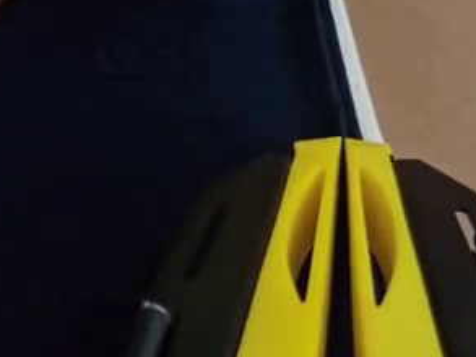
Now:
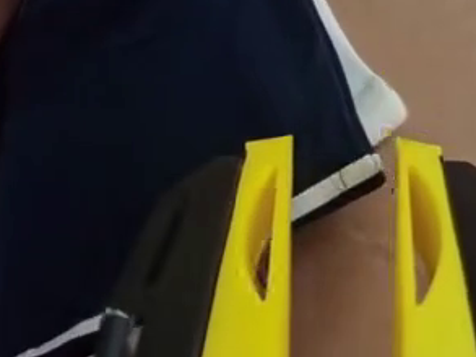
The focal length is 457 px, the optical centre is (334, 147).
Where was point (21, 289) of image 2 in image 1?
out of view
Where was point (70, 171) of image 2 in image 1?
[33, 226]
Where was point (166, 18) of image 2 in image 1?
[165, 49]
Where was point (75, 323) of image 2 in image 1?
out of view
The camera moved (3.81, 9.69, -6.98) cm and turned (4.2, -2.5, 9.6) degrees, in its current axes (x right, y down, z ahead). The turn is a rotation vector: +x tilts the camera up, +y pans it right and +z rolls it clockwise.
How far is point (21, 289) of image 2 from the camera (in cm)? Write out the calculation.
Same point in image 1: out of view, so can't triangulate
Estimated depth ≈ 32.9 cm
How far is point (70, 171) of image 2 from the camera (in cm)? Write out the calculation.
Same point in image 1: (33, 226)
Lens distortion: too large to triangulate
Estimated depth ≈ 37.4 cm
